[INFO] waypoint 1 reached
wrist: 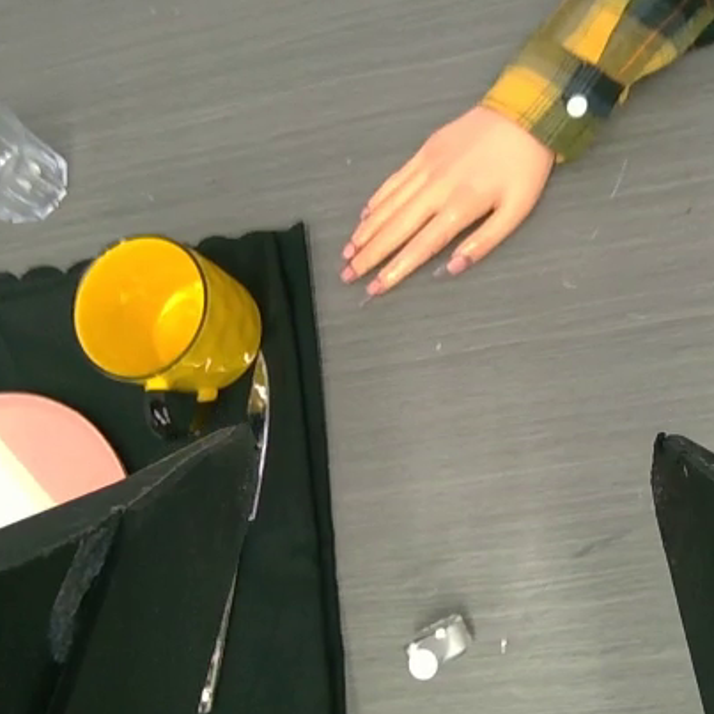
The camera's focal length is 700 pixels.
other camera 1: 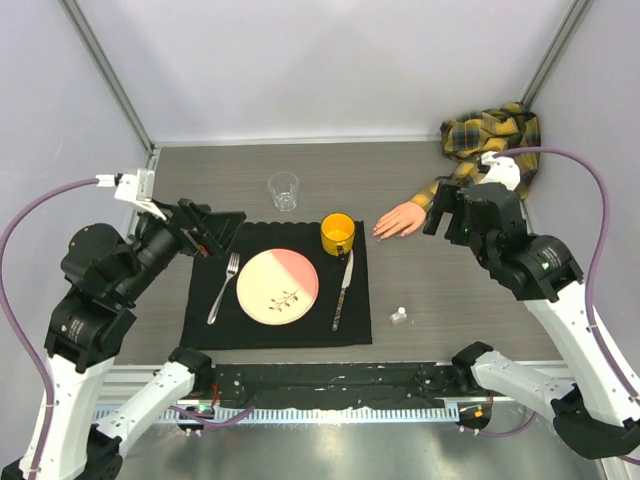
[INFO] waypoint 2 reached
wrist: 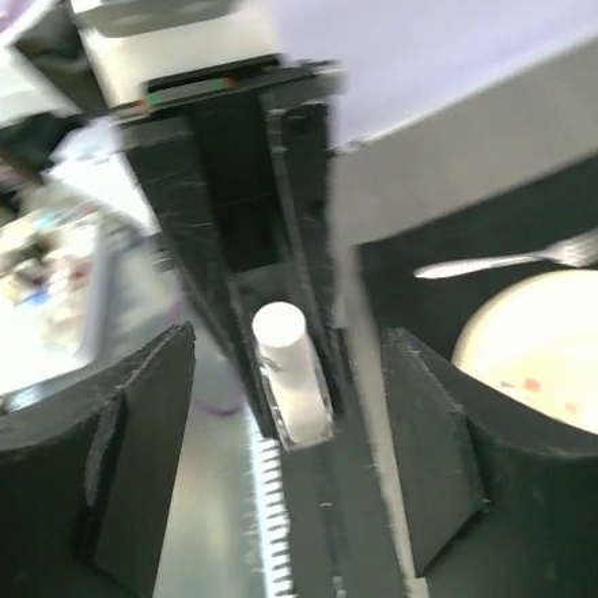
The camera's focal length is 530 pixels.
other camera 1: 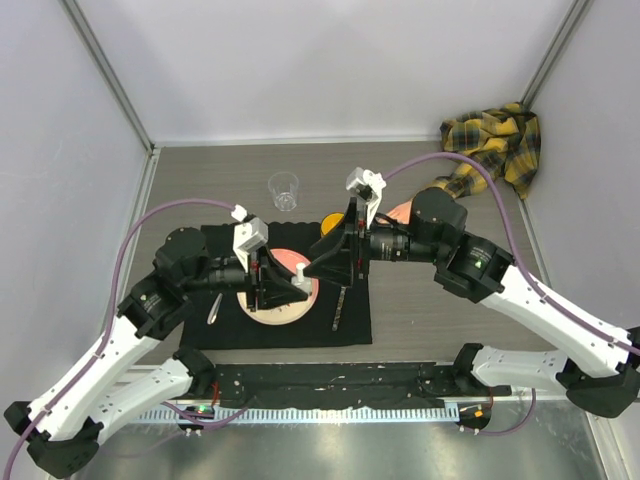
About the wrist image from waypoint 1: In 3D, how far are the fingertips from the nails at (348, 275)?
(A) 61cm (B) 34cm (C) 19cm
(B) 34cm
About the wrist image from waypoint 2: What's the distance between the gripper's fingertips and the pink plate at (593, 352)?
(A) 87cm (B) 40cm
(B) 40cm
